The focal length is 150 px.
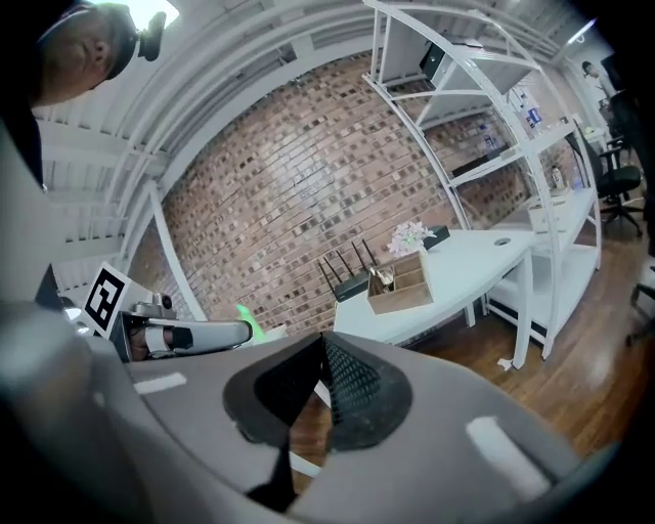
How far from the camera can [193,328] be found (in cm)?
11.0

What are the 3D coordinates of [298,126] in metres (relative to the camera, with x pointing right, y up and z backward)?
(-0.184, 0.904, -0.870)

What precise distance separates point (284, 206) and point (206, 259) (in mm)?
854

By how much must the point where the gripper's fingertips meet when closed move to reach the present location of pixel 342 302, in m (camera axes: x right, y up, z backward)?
(0.091, -0.167, -0.636)

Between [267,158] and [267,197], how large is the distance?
285mm

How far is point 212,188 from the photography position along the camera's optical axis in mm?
1039

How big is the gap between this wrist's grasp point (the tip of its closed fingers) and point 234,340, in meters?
0.088

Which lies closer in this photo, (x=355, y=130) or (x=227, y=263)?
(x=355, y=130)

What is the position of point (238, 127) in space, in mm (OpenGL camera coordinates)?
(-686, 1040, -921)

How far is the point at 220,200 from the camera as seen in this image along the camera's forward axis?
1043 mm

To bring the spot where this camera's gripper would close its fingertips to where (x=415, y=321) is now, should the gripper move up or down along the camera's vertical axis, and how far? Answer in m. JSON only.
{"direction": "down", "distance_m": 0.122}

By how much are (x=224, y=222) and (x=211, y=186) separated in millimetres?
347

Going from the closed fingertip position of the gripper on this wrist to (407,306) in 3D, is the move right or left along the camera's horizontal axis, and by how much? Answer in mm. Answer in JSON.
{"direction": "right", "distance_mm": 254}

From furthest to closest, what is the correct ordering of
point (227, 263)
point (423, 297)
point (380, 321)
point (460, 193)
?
point (227, 263)
point (460, 193)
point (380, 321)
point (423, 297)

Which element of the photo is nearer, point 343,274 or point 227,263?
point 343,274

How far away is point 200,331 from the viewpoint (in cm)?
11.2

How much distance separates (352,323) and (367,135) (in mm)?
1074

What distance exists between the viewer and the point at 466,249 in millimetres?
503

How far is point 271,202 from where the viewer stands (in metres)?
0.986

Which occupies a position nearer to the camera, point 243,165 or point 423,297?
point 423,297

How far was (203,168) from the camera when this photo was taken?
1023mm

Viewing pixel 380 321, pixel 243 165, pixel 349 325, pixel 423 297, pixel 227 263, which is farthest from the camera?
pixel 227 263

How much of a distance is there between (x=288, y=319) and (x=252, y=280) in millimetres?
399

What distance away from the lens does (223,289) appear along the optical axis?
45.82 inches

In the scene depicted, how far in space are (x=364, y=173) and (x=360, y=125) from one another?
0.348m

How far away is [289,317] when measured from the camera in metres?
1.101

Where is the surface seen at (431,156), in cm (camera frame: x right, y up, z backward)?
(64.7, 62.1, -73.5)
